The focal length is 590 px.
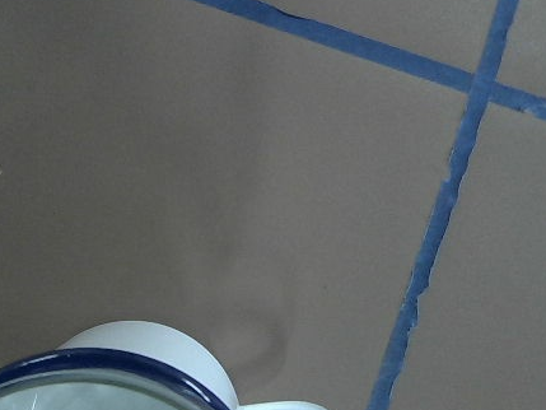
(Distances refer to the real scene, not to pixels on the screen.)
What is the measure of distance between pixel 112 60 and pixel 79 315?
116 millimetres

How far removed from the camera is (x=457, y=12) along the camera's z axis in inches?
11.16

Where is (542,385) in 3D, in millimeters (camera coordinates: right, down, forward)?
(126, 84, 281)

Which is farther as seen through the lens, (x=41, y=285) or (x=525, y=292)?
(x=525, y=292)

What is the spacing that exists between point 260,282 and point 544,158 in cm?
14.4

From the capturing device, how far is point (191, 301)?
0.266 meters

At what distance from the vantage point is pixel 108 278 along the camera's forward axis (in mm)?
263

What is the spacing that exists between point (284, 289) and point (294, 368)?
3.6 centimetres

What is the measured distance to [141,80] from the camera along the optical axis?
0.268 metres

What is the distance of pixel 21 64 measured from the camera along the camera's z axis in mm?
263

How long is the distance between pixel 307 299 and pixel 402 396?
0.063 meters

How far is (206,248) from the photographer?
268 millimetres

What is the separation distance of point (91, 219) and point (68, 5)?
3.83 inches

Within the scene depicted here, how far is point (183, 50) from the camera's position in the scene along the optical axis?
27.0 centimetres

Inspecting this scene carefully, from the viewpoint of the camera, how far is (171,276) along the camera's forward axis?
26.6 cm

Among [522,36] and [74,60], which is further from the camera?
[522,36]

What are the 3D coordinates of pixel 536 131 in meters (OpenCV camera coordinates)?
(0.122, -0.034, 0.285)

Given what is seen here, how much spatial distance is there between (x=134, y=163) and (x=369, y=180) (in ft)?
0.354

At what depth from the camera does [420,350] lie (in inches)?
10.84

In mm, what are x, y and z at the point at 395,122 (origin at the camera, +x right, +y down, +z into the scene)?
(56, -38, 278)
